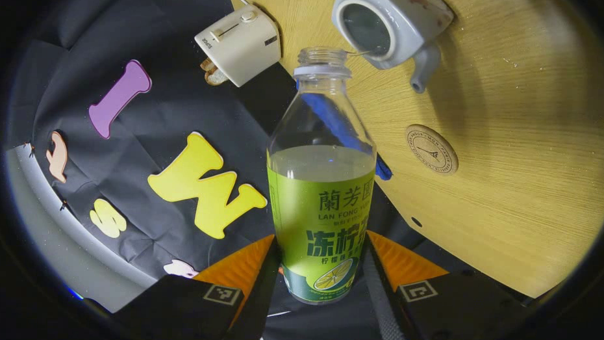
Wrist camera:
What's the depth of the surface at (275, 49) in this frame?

about 38.3 cm

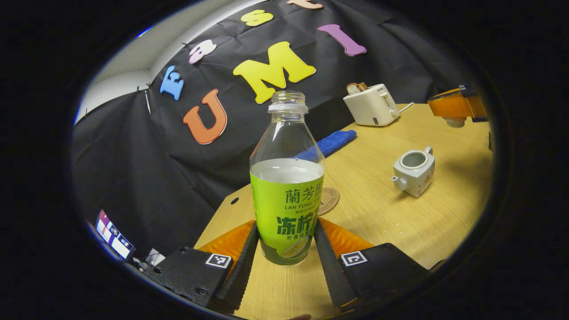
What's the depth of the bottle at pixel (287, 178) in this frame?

about 9.4 cm

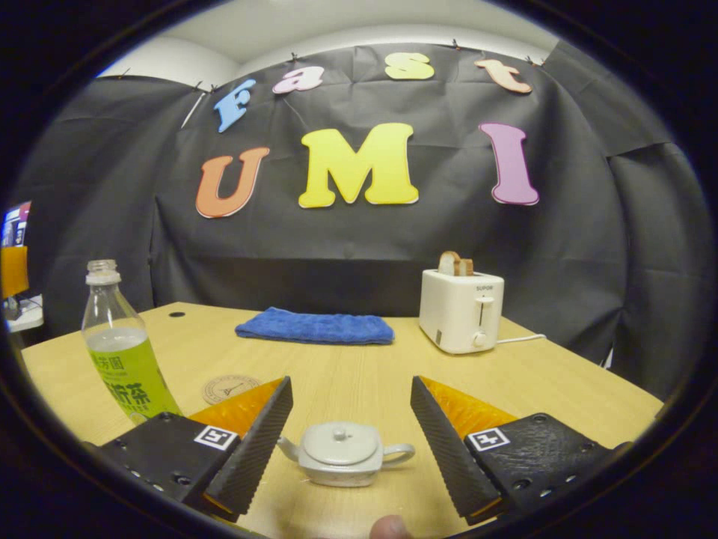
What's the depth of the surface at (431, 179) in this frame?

about 60.8 cm

